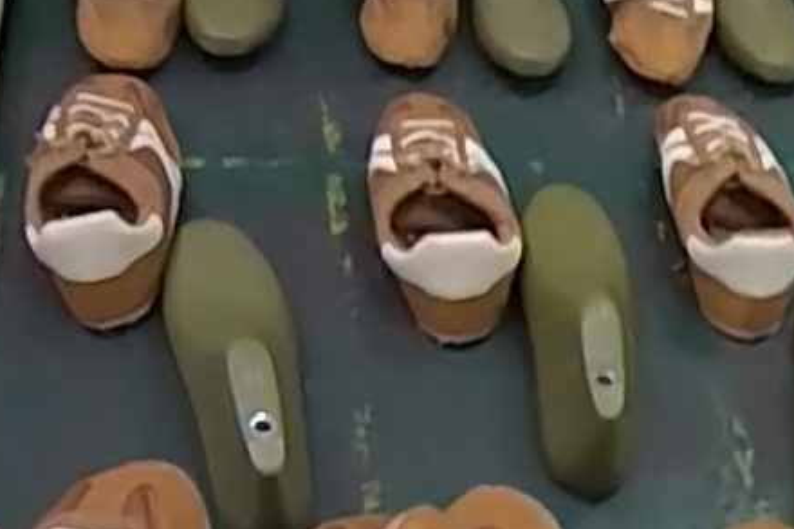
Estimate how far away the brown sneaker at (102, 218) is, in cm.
87.1
